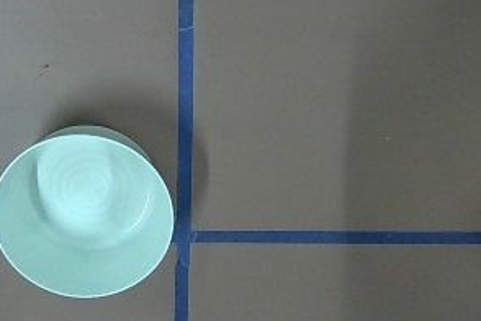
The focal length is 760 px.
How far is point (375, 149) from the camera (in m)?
0.517
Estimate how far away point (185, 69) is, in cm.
50.3
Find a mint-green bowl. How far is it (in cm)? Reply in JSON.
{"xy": [82, 200], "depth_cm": 53.5}
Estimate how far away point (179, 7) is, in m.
0.489
